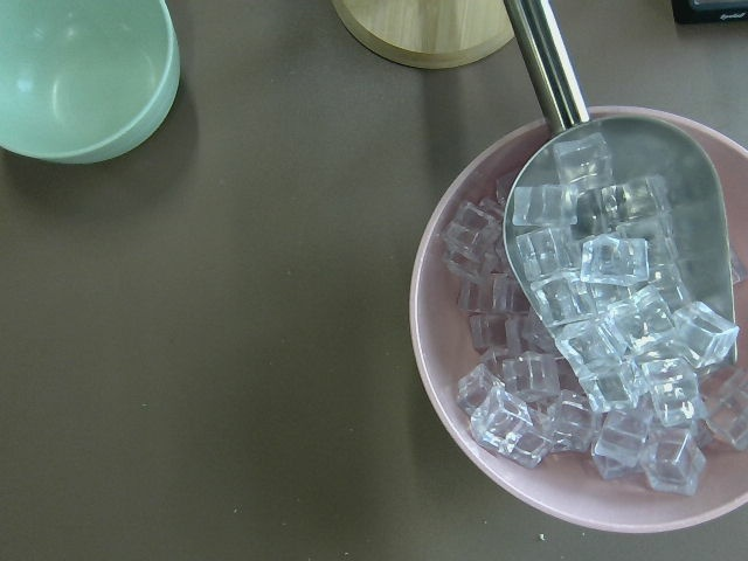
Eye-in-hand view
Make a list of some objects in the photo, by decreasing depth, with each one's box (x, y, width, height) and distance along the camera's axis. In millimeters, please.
1. light green bowl: [0, 0, 180, 164]; 373 mm
2. round wooden board: [332, 0, 181, 69]; 367 mm
3. clear plastic ice cube: [457, 363, 44, 52]; 290 mm
4. clear plastic ice cube: [503, 352, 57, 51]; 288 mm
5. clear plastic ice cube: [548, 390, 54, 62]; 285 mm
6. pink bowl: [410, 106, 338, 427]; 277 mm
7. clear plastic ice cube: [470, 386, 63, 69]; 274 mm
8. clear plastic ice cube: [515, 227, 66, 55]; 268 mm
9. clear plastic ice cube: [512, 185, 67, 42]; 268 mm
10. clear plastic ice cube: [593, 407, 59, 61]; 266 mm
11. clear plastic ice cube: [531, 271, 66, 57]; 265 mm
12. clear plastic ice cube: [553, 132, 61, 59]; 265 mm
13. clear plastic ice cube: [580, 234, 69, 52]; 262 mm
14. clear plastic ice cube: [640, 428, 66, 68]; 260 mm
15. metal scoop: [504, 0, 230, 321]; 259 mm
16. clear plastic ice cube: [605, 285, 69, 68]; 258 mm
17. clear plastic ice cube: [640, 358, 65, 69]; 257 mm
18. clear plastic ice cube: [673, 302, 66, 66]; 255 mm

